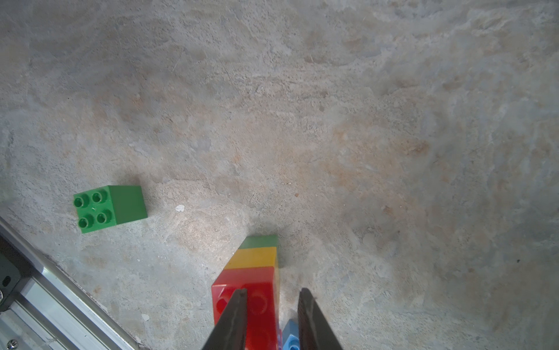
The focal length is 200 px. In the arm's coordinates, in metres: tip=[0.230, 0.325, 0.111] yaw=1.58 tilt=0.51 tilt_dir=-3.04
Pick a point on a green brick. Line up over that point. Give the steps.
Green brick: pixel (109, 206)
Going straight down, the gripper lands at: (273, 296)
Error right in the picture ~ -0.143 m
Error up in the picture ~ 0.035 m
Picture right, in the arm's axes = (cos(yaw), sin(yaw)) = (cos(1.58), sin(1.58)) = (-0.009, 1.000)
Picture up, in the arm's axes = (-sin(yaw), cos(yaw)) = (-1.000, -0.009)
Move = error right * picture right + error up * picture up = -0.143 * (-0.009, 1.000) + 0.035 * (-1.000, -0.009) = (-0.034, -0.143) m
Target = tip + move = (0.230, 0.325) + (-0.034, -0.143) = (0.196, 0.182) m
Length of the move = sqrt((-0.034)**2 + (-0.143)**2) = 0.147 m
Lined up already (within 0.02 m)? 0.147 >= 0.02, so no
